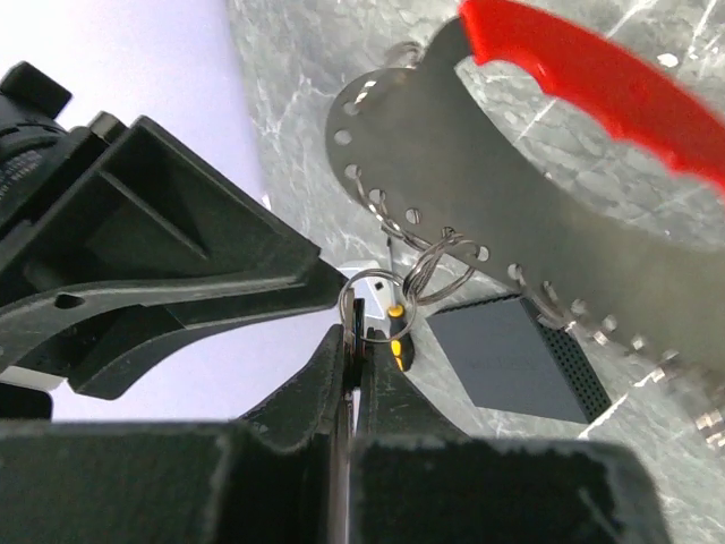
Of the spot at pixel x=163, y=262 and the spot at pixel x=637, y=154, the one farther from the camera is the spot at pixel x=637, y=154.
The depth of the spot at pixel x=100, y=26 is 0.585 meters.
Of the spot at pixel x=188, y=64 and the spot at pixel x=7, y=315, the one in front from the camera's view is the spot at pixel x=7, y=315.
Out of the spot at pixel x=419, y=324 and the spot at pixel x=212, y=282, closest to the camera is the spot at pixel x=212, y=282.
